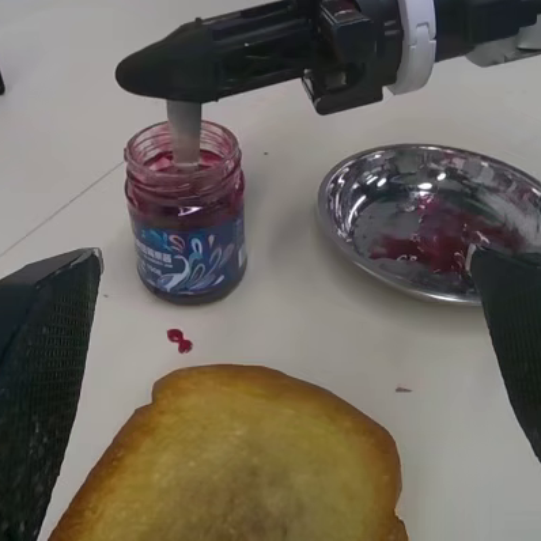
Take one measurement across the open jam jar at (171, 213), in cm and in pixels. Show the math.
Real size ≈ 5.2 cm
Opposite edges: (130, 214), (244, 212)
Size in the image = √((244 - 130)² + (214 - 212)²) = 114 px
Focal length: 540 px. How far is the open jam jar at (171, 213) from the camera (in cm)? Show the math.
Distance = focal length · real size / size in the image = 540 · 5.2 / 114 = 24.6 cm
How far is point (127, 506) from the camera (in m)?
0.18
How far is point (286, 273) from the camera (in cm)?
28.8
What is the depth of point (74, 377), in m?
0.09
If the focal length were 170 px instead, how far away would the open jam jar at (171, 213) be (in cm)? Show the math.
Distance = focal length · real size / size in the image = 170 · 5.2 / 114 = 7.8 cm
